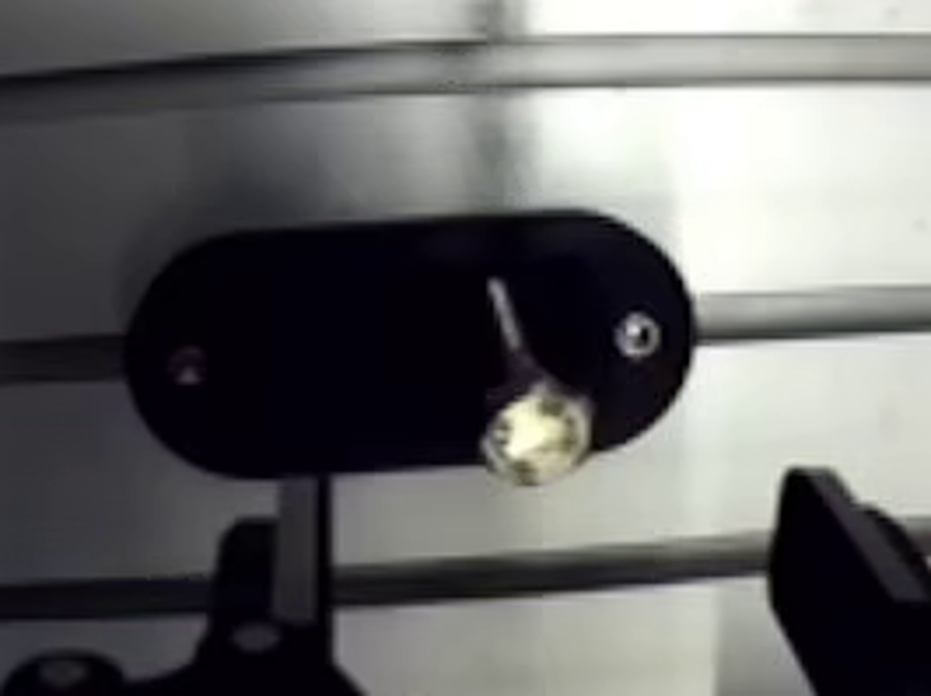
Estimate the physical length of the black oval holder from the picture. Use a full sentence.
The physical length of the black oval holder comes to roughly 0.11 m.
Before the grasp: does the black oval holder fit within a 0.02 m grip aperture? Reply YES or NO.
NO
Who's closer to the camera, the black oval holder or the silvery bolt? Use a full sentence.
Weighing the black oval holder against the silvery bolt for camera distance, the nearer is the silvery bolt.
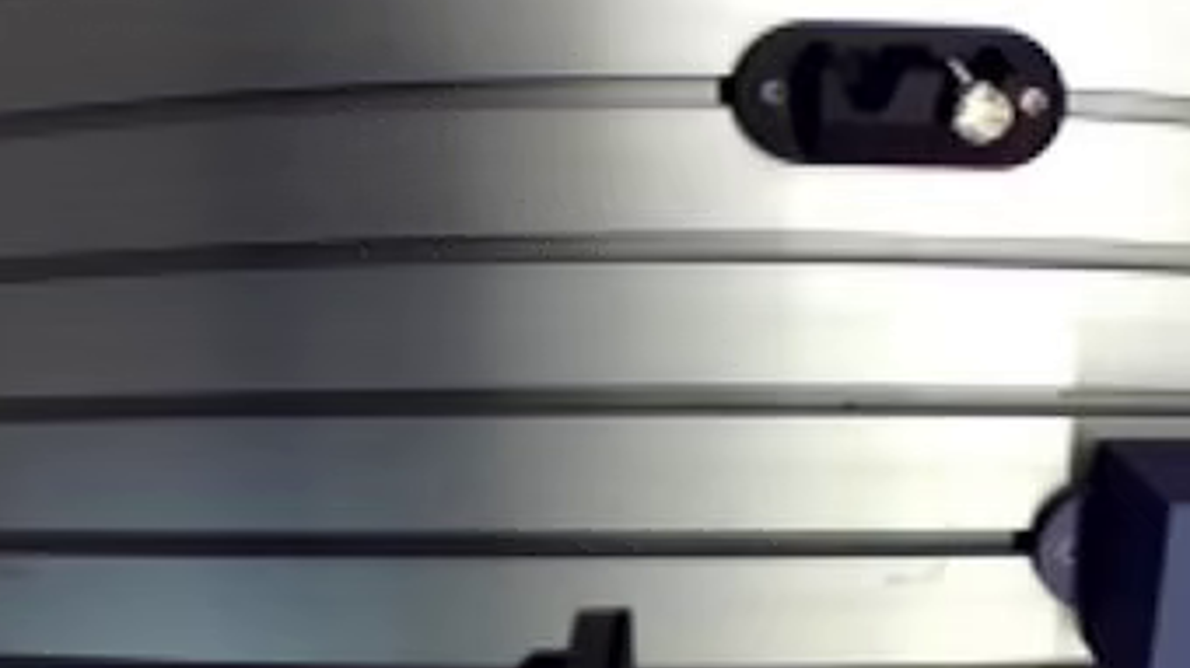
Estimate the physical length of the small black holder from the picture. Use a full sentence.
The physical length of the small black holder comes to roughly 0.11 m.
